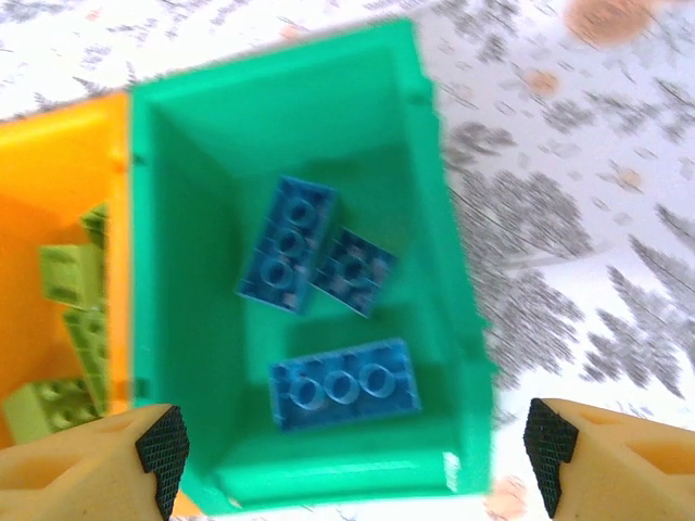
Q1. gripper-frame offset to the green container located at <333, 113>?
A) left: 0.008 m; up: 0.050 m; forward: 0.137 m B) left: 0.008 m; down: 0.050 m; forward: 0.137 m
A1. A

Q2. Tell me how much farther the gripper must advance to line up with the blue two-by-four brick located at <361, 382>.
A) 0.008 m B) 0.077 m C) 0.036 m D) 0.017 m
A2. B

Q3. Is my end effector aligned on the blue two-by-four brick located at <361, 382> inside 0.04 m?
A) No B) Yes
A3. A

